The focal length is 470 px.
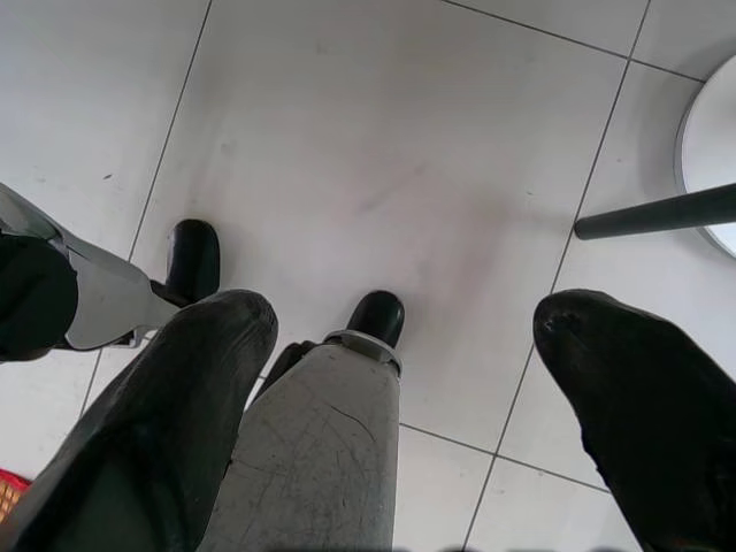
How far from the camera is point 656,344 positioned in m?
0.069

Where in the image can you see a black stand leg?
[656,212]

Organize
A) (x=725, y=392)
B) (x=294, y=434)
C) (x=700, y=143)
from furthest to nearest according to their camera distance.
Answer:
1. (x=700, y=143)
2. (x=294, y=434)
3. (x=725, y=392)

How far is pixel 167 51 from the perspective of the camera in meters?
0.629

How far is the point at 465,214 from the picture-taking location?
625 mm

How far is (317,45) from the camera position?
627 mm

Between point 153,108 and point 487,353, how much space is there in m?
0.564

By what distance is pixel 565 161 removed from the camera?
614mm

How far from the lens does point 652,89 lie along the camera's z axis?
1.996 ft

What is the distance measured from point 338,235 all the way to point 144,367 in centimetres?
57.3

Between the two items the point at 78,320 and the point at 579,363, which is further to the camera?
the point at 78,320

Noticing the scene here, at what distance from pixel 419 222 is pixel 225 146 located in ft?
0.933

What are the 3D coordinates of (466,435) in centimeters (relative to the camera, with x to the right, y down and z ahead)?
(13.5, 22.8, 63.4)

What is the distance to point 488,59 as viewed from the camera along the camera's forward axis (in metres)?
0.616

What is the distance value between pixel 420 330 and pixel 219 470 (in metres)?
0.568

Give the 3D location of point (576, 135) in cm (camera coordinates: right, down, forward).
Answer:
(27.6, -17.6, 61.3)

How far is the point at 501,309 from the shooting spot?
62.6cm

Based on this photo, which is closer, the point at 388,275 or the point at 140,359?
the point at 140,359
